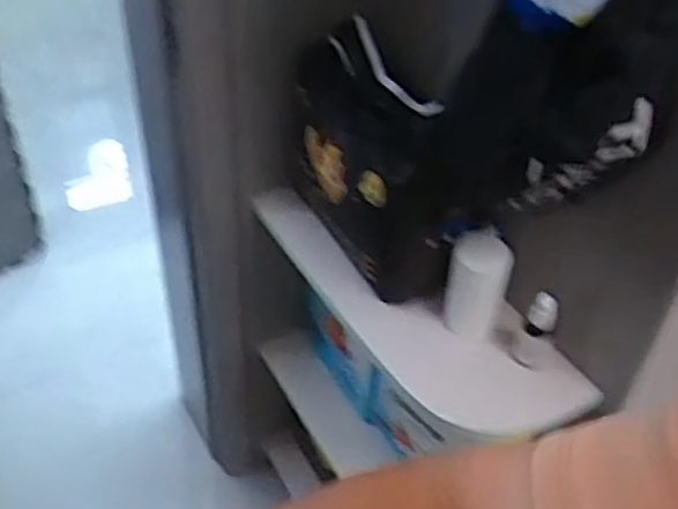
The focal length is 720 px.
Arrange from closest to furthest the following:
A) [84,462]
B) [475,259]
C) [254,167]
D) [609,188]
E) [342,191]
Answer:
[609,188], [475,259], [342,191], [254,167], [84,462]

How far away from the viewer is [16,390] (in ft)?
5.423

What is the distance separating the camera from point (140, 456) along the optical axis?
5.765ft

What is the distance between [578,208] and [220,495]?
4.546ft

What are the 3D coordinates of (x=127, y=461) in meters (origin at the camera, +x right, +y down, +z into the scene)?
(-0.520, 0.509, 1.764)

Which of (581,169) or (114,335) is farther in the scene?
(114,335)

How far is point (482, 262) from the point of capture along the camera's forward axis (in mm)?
842

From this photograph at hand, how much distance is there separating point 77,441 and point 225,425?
1.531 ft

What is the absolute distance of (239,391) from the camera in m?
1.430

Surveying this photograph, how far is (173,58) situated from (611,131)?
64.5 cm

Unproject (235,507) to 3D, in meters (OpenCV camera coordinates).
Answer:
(-0.271, 0.659, 1.869)

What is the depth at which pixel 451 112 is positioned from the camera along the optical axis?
741mm

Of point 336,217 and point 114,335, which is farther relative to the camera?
point 114,335

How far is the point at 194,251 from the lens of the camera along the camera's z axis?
1.244 m

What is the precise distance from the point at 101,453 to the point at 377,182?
48.20 inches

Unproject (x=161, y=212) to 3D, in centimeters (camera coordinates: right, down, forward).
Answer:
(-32.8, -7.7, 132.6)

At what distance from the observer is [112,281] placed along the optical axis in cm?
199.4

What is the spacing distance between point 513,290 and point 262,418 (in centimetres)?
74.3

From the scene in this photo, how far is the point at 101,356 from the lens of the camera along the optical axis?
175.2cm

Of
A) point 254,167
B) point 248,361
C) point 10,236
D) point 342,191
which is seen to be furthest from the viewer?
point 10,236

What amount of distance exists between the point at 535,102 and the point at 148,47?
2.064ft

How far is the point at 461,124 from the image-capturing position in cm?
74.7

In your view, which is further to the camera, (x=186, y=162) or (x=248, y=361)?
(x=248, y=361)
